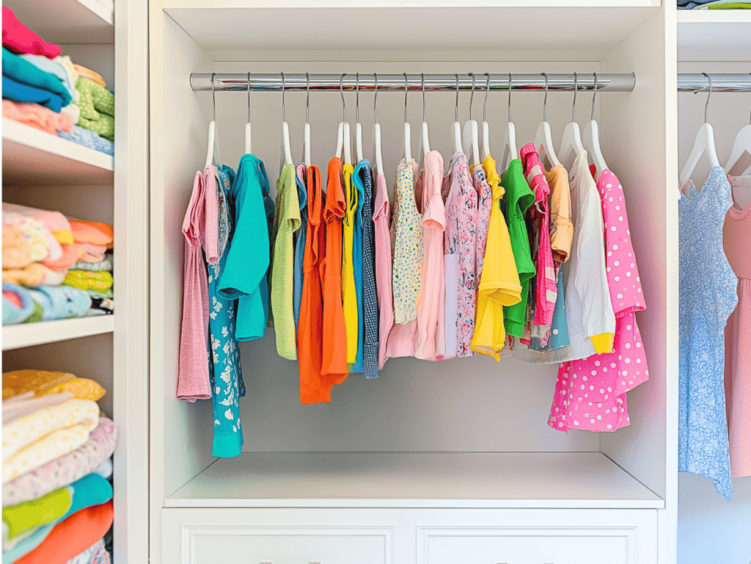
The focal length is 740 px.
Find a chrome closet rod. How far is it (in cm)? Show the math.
Location: (412, 81)
Edge pixels: (190, 81), (634, 81)
Span in the image = 634 - 190 = 444 px
Physical span ≈ 86.3 cm
Depth = focal length · physical span / span in the image = 740 · 86.3 / 444 = 143.8 cm
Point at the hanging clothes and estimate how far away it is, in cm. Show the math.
Location: (702, 331)
Edge pixels: (716, 166), (716, 489)
Span in the image = 489 - 166 = 323 px
Physical span ≈ 60.1 cm
Depth = focal length · physical span / span in the image = 740 · 60.1 / 323 = 137.7 cm
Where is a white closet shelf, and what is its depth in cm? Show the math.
Location: (416, 479)
Edge pixels: (164, 501), (660, 498)
Span in the image = √((660 - 164)² + (501 - 498)²) = 496 px
Physical span ≈ 96.7 cm
Depth = focal length · physical span / span in the image = 740 · 96.7 / 496 = 144.3 cm
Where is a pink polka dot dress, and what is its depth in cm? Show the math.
Location: (626, 360)
Edge pixels: (592, 430), (615, 175)
Span in the image = √((615 - 592)² + (430 - 175)²) = 256 px
Physical span ≈ 47.2 cm
Depth = focal length · physical span / span in the image = 740 · 47.2 / 256 = 136.4 cm
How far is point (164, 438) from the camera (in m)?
1.34
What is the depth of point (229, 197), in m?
1.42
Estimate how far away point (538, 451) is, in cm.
168.4
